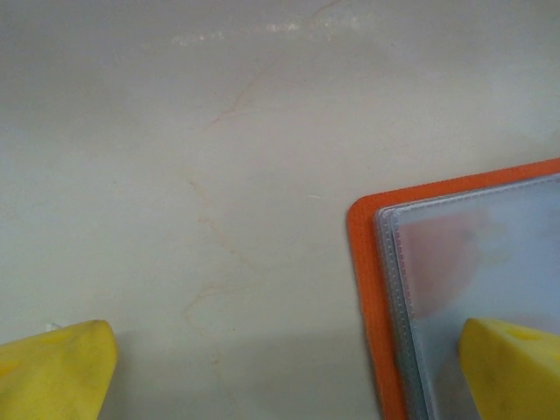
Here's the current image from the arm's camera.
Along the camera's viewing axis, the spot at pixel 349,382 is 106 mm out.
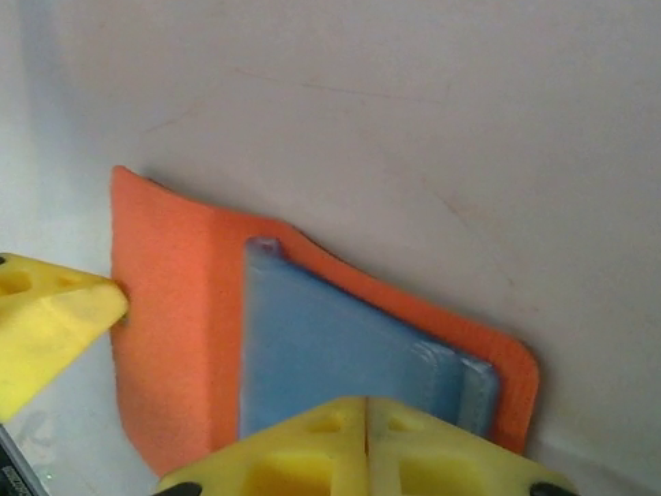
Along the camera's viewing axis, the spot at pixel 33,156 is 258 mm out.
